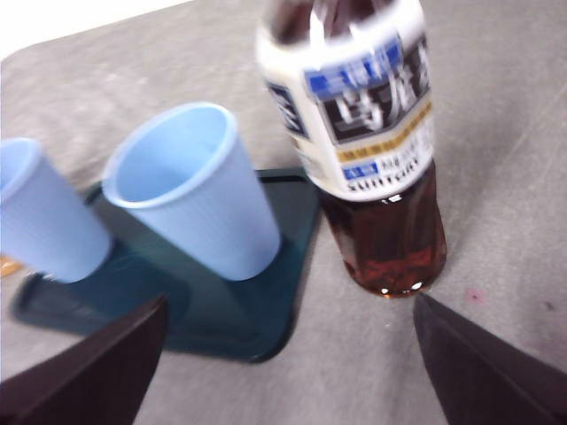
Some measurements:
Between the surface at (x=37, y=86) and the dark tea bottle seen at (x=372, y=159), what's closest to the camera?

The dark tea bottle seen at (x=372, y=159).

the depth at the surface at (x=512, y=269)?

23.5 centimeters.

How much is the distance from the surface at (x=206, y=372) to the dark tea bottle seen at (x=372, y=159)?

18.3 centimeters.

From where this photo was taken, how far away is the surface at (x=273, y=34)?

14.3 centimeters.

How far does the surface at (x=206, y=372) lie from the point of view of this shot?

26.0 centimeters.

